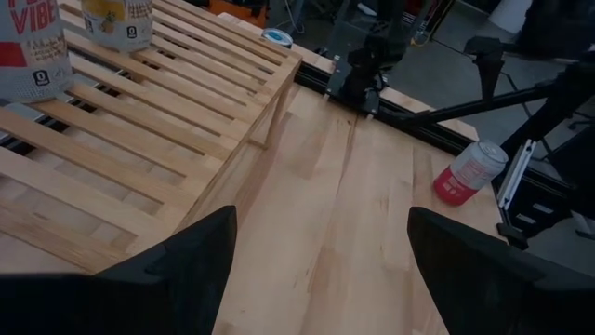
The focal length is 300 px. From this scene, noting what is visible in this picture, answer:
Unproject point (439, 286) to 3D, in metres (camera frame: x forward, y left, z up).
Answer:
(0.088, -0.041, -0.034)

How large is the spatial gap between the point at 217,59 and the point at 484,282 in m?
0.33

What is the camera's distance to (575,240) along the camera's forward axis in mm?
2087

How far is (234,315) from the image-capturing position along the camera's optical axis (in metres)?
0.32

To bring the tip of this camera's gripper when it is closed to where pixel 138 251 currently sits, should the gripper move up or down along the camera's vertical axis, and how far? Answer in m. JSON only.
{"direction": "down", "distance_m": 0.027}

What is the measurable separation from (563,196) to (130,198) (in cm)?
86.9

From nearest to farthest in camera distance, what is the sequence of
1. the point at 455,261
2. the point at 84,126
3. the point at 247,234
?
the point at 455,261 → the point at 84,126 → the point at 247,234

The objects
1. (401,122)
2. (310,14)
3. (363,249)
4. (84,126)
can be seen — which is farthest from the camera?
(310,14)

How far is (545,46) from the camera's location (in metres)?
0.40

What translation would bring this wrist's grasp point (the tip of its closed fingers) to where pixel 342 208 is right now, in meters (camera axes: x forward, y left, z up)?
(0.359, -0.057, -0.041)

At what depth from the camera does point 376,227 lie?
0.47 metres

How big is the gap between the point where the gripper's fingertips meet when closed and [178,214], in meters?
0.12

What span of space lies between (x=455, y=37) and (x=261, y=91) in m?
5.37

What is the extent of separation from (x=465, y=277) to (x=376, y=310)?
0.34 m

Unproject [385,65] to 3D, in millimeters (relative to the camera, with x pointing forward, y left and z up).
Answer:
(598, -171, 209)

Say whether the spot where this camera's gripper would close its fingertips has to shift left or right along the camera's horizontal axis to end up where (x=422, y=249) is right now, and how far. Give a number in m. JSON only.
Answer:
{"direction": "right", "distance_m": 0.030}

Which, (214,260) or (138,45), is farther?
(138,45)

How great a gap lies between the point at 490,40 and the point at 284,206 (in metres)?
0.37

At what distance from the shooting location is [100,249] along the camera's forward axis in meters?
0.16

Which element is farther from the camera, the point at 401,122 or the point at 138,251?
the point at 401,122

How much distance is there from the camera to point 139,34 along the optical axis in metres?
0.27

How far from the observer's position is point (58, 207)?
32.8cm

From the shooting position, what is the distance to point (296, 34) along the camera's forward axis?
2826mm

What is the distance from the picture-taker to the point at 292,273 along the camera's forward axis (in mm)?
370

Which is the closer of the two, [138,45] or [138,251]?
[138,251]

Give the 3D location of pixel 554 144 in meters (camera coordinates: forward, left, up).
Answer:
(3.218, -2.758, 0.277)

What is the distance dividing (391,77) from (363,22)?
0.66m
